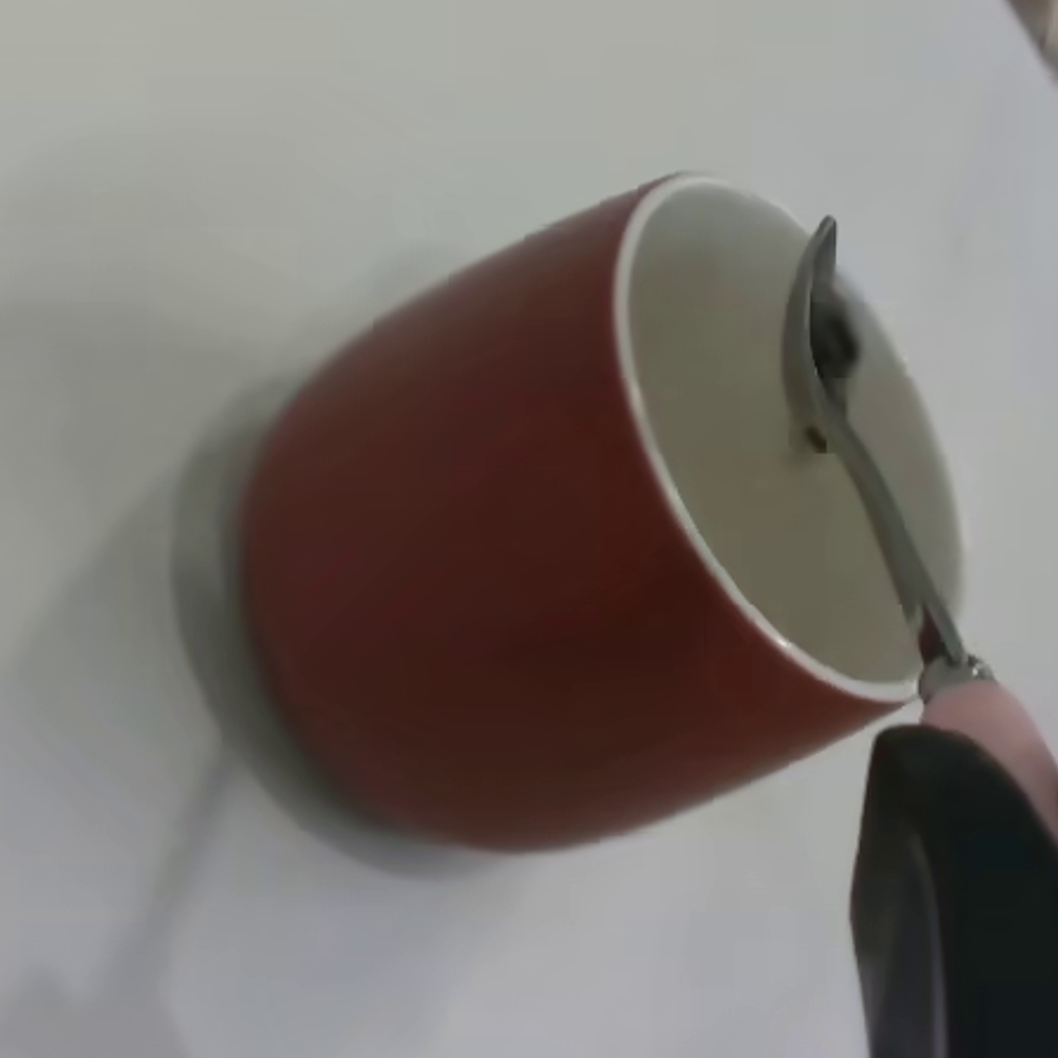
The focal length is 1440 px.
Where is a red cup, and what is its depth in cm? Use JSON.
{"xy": [567, 596], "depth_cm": 18.4}
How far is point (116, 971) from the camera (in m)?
0.199
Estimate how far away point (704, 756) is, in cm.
19.7
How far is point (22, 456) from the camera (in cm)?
21.9
